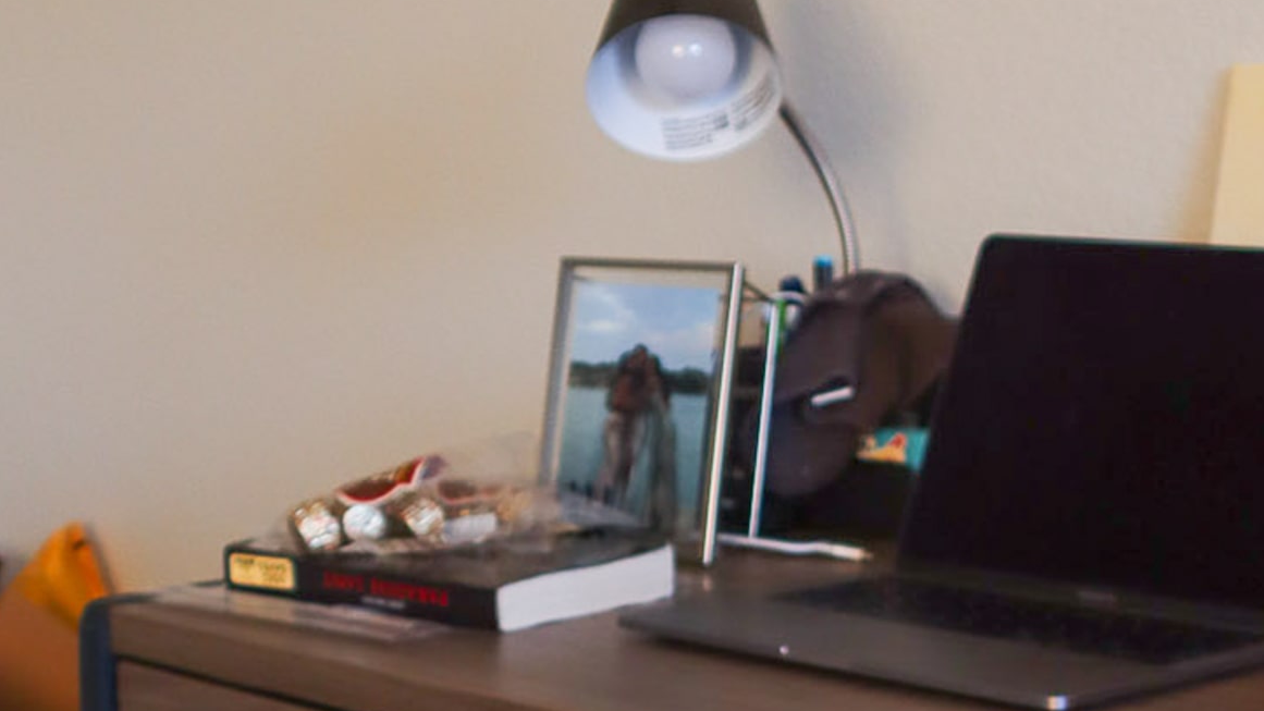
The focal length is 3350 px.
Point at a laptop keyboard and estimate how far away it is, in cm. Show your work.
Location: (1019, 617)
Edge pixels: (788, 592), (1238, 644)
Size in the image = √((1238 − 788)² + (644 − 592)²) = 453 px
Actual size ≈ 22.5 cm
Depth = focal length × actual size / size in the image = 3350 × 22.5 / 453 = 166.4 cm
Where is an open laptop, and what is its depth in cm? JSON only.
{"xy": [1116, 478], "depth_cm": 174.0}
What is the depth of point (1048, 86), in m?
1.963
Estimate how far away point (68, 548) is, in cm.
263.3
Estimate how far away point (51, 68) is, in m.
2.684
